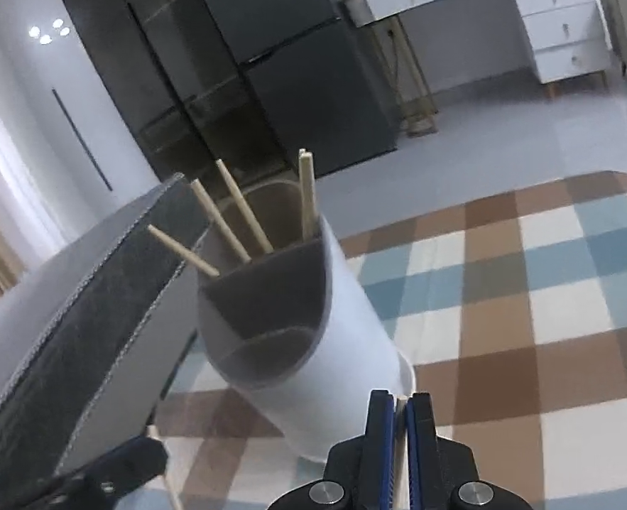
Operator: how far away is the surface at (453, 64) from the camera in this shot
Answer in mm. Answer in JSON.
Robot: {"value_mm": 2051}
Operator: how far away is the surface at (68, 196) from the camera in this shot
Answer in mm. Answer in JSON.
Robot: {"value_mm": 2512}
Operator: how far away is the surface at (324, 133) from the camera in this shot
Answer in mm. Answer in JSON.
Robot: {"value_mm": 1885}
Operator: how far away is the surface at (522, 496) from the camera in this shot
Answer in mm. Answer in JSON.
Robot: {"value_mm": 206}
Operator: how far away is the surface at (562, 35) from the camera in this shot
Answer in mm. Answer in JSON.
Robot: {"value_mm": 1404}
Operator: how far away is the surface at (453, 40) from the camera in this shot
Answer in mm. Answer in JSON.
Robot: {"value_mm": 1976}
